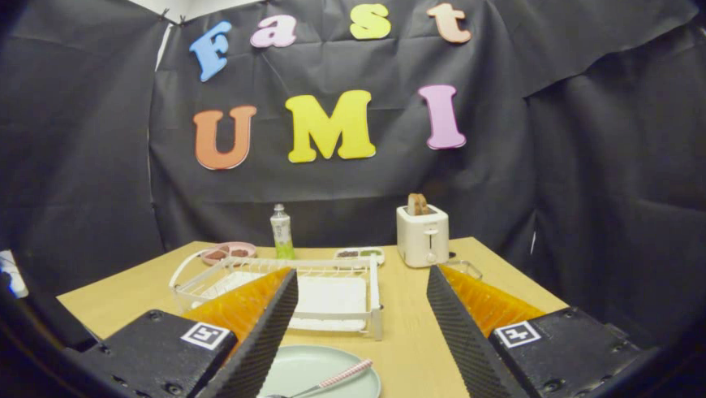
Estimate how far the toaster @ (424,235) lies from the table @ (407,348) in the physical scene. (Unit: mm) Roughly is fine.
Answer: 383 mm
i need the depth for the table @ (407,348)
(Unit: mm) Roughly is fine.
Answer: 349 mm
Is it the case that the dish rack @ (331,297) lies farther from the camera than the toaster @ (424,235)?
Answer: no
